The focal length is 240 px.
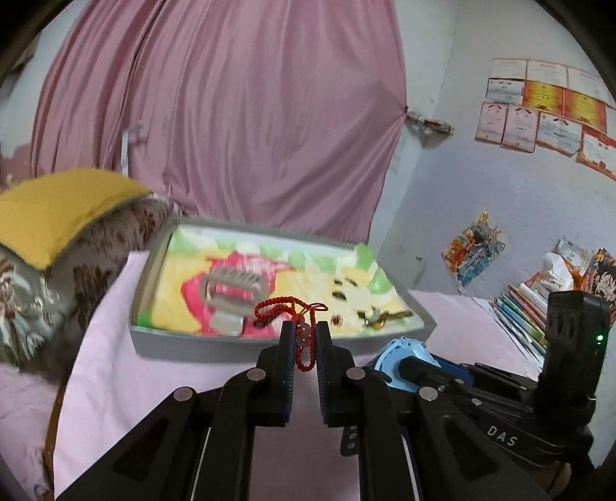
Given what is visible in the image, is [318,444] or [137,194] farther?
[137,194]

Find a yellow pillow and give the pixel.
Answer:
[53, 208]

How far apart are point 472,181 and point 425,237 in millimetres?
462

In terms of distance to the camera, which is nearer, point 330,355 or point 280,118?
point 330,355

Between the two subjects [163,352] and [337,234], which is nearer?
[163,352]

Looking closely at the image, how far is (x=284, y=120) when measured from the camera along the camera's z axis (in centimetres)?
106.4

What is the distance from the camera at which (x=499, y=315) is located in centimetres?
48.1

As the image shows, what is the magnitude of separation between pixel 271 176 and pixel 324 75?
0.656m

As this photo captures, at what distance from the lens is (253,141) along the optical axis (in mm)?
1099

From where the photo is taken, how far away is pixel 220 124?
1.012 meters

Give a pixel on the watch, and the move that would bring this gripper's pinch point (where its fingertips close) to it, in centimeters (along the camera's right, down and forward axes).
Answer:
[404,353], offset (7.5, 2.8, 2.7)

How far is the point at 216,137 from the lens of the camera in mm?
1044

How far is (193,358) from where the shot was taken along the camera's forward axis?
0.168 metres

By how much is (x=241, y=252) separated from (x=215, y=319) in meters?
0.172

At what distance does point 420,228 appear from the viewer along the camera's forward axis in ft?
4.403

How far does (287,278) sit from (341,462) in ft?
0.812

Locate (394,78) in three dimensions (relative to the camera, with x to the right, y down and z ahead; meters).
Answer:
(0.543, -1.138, 0.997)

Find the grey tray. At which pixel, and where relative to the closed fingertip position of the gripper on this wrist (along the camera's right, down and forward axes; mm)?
(239, 348), offset (-50, 28, 43)

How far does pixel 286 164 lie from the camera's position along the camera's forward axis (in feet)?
3.948

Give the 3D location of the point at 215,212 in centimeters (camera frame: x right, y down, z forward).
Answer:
(-51.0, -32.3, 127.0)
